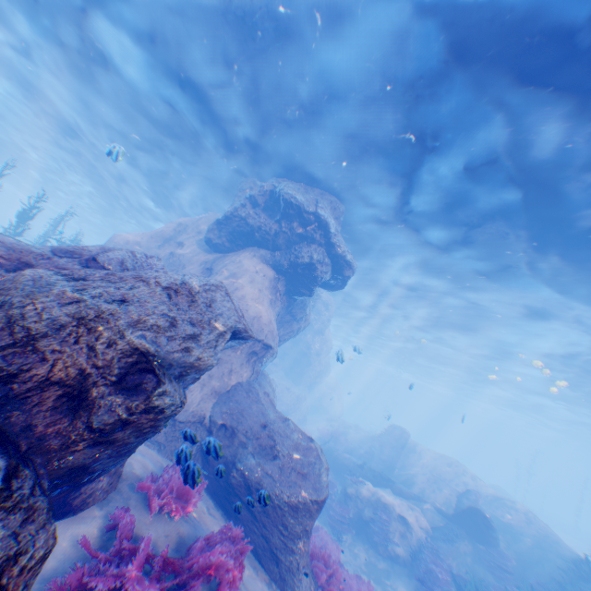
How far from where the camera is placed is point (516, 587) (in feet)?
36.7

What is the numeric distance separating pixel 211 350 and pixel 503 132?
9.88m

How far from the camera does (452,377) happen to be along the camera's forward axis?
139 ft

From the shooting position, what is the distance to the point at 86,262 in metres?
5.75

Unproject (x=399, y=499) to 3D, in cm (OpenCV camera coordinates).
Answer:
(522, 1023, 1484)

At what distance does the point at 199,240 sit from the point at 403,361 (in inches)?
1586

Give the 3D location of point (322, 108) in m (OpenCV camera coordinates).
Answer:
(0.93, -6.36, 10.05)

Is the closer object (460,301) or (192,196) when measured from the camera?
(460,301)

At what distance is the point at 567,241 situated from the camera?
1119 centimetres

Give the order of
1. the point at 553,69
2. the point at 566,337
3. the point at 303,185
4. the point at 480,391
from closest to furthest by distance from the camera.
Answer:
1. the point at 553,69
2. the point at 303,185
3. the point at 566,337
4. the point at 480,391

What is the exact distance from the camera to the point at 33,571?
230 cm

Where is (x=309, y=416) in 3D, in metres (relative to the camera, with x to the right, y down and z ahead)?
(1.72, 14.52, 35.59)

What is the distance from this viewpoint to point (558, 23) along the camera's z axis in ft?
19.8

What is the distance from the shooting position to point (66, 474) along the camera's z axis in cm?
338

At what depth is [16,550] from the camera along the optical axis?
2193 millimetres

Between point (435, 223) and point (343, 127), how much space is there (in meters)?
5.94

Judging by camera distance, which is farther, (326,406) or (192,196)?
(326,406)

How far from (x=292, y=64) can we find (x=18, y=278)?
30.8 feet

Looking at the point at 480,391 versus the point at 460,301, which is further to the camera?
the point at 480,391

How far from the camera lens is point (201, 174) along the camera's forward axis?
17.3 meters

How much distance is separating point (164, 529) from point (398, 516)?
1316 centimetres

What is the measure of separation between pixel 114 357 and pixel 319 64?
9.64m

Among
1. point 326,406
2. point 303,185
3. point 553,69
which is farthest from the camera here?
point 326,406
